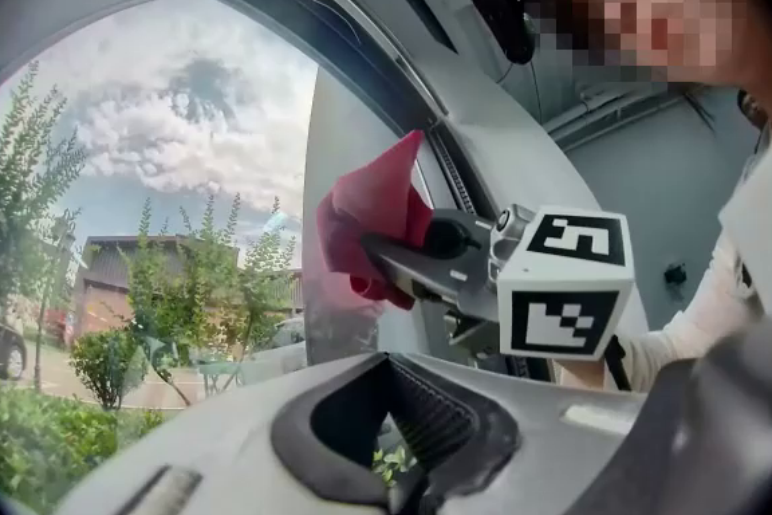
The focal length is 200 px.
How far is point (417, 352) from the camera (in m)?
0.446
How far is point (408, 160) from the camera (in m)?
0.117
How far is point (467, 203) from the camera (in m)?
0.436
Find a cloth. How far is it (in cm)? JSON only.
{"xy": [377, 199], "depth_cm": 13.3}
